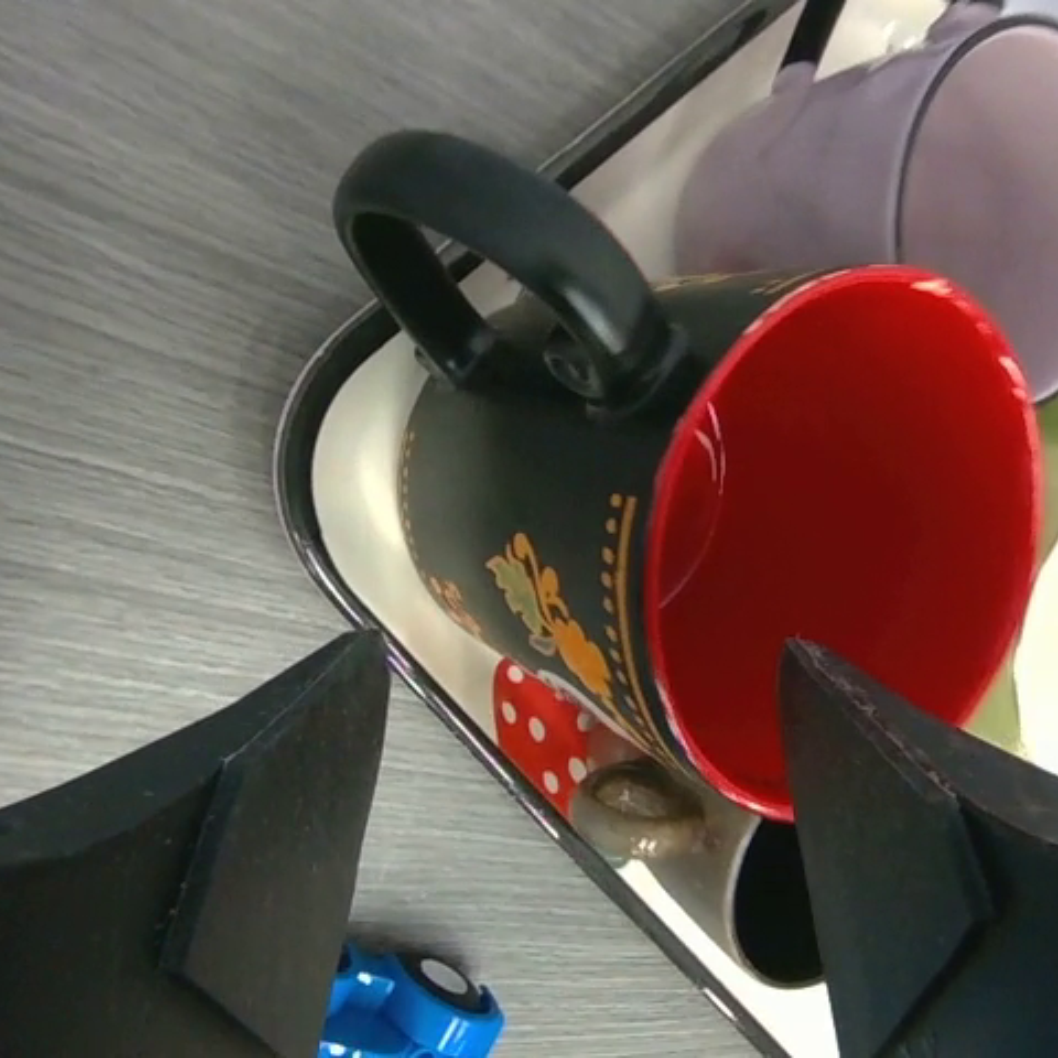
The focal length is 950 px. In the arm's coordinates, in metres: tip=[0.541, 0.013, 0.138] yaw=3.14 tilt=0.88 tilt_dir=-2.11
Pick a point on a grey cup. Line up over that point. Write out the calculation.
Grey cup: at (942, 159)
Where the gripper would land: (365, 555)
Offset right in the image: about 0.165 m
Offset up in the image: about 0.107 m
Image right, in the arm's axes = (cos(yaw), sin(yaw)) = (cos(3.14), sin(3.14)) = (-1.000, 0.002)
Image up, in the arm's axes = (-sin(yaw), cos(yaw)) = (-0.002, -1.000)
Move = offset right * image right + offset up * image up = 0.165 * (-1.000, 0.002) + 0.107 * (-0.002, -1.000) = (-0.165, -0.107) m
Goal = tip + move = (0.541, 0.013) + (-0.165, -0.107) = (0.376, -0.094) m
Distance to move = sqrt((-0.165)^2 + (-0.107)^2) = 0.197 m
Lined up to begin with (within 0.02 m)? 0.197 >= 0.02, so no
